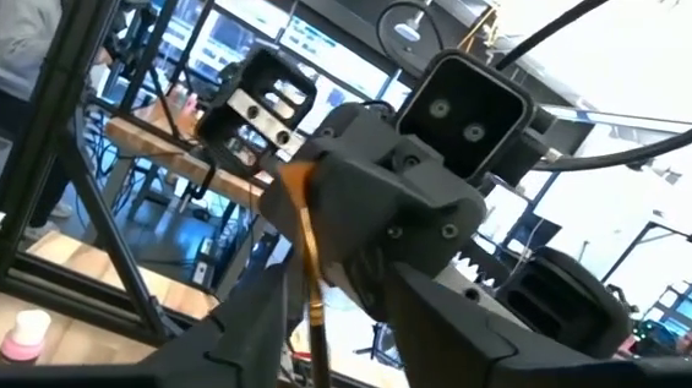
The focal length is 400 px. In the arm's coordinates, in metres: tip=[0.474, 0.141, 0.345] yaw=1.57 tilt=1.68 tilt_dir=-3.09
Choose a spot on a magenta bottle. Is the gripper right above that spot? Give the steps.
Magenta bottle: at (22, 345)
Where the gripper would land: (346, 282)
Error right in the image ≈ -0.172 m
Error up in the image ≈ 0.222 m, after correcting for the viewing angle (in raw pixels, the point is below the landing spot)
Image right, in the arm's axes = (cos(yaw), sin(yaw)) = (cos(1.57), sin(1.57)) = (0.001, 1.000)
Image up, in the arm's axes = (-sin(yaw), cos(yaw)) = (-1.000, 0.001)
Move = error right × image right + error up × image up = -0.172 × (0.001, 1.000) + 0.222 × (-1.000, 0.001) = (-0.222, -0.172) m
Goal = tip + move = (0.474, 0.141) + (-0.222, -0.172) = (0.252, -0.031) m
Length of the move = √((-0.222)² + (-0.172)²) = 0.281 m
Lined up (within 0.02 m)? 0.281 ≥ 0.02, so no
